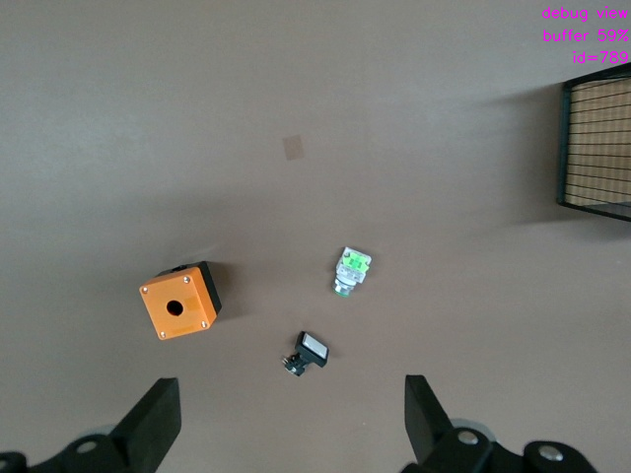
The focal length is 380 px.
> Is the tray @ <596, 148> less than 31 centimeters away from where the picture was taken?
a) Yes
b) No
b)
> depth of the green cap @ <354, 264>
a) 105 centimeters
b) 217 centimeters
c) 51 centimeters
c)
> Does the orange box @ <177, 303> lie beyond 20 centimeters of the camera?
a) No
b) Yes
b)
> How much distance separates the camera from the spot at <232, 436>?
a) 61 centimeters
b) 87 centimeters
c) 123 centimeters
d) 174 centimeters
a)
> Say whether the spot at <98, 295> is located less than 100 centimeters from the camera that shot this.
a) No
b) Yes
b)
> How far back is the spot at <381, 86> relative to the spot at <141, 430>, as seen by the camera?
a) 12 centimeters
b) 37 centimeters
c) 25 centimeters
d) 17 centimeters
b)
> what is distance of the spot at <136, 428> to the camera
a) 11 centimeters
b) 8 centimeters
a)
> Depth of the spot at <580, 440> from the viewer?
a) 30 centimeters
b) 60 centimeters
b)
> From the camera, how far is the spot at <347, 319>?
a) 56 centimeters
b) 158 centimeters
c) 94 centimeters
a)
